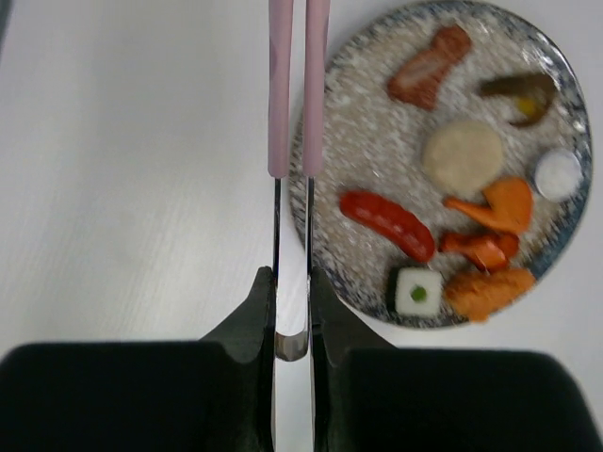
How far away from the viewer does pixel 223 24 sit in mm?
283

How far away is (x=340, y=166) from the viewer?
306 mm

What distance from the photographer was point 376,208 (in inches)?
11.37

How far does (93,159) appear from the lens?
0.286 meters

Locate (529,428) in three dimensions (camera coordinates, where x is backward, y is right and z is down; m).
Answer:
(-0.030, 0.019, 0.016)

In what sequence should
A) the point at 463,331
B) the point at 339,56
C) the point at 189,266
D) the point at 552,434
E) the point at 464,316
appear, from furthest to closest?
the point at 463,331
the point at 464,316
the point at 189,266
the point at 339,56
the point at 552,434

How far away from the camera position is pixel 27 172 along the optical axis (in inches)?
11.07

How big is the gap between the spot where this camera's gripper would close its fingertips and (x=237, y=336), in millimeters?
69

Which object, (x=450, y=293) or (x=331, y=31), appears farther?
(x=450, y=293)

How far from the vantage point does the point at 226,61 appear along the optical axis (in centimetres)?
28.8

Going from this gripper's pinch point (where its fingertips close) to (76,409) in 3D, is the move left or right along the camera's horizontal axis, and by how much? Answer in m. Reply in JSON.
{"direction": "left", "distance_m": 0.017}

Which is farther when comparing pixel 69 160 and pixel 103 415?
pixel 69 160

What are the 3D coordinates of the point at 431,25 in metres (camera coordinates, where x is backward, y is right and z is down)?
(-0.293, 0.103, -0.164)

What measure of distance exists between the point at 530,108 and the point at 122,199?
0.354 meters

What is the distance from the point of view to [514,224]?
309 millimetres

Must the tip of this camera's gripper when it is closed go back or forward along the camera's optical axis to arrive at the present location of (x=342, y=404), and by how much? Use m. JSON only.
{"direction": "back", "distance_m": 0.096}

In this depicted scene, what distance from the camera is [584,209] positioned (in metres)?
0.331

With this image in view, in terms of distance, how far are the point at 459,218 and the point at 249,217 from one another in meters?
0.186

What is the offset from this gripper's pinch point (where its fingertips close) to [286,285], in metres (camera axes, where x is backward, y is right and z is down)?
(-0.173, -0.012, 0.030)

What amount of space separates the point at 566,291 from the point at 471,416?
1.382 feet

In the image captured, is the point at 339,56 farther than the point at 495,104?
No

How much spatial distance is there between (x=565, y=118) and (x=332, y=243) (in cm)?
23.5

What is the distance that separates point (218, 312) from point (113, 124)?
0.174 m

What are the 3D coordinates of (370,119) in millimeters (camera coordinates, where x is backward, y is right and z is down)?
(-303, 56, -91)

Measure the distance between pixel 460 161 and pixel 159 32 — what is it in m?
0.252

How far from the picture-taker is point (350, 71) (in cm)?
29.0

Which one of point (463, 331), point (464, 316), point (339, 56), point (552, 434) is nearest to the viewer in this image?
point (552, 434)
